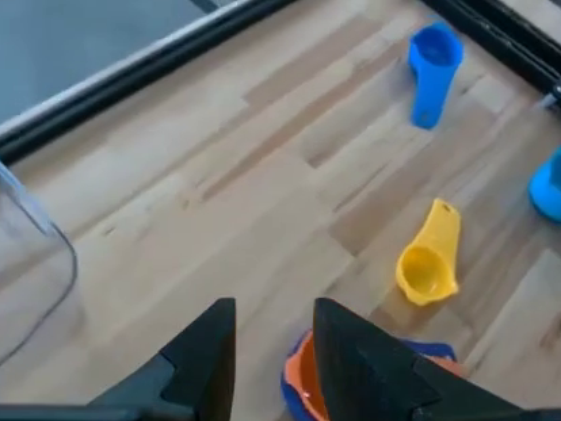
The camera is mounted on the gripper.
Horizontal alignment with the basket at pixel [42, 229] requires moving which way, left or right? Left
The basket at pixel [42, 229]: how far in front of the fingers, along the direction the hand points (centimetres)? 26 centimetres
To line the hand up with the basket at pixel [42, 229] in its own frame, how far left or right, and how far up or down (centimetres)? Left by 18 centimetres; down by 6 centimetres
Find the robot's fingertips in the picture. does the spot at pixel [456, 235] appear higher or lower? Higher
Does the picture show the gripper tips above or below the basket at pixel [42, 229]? Below
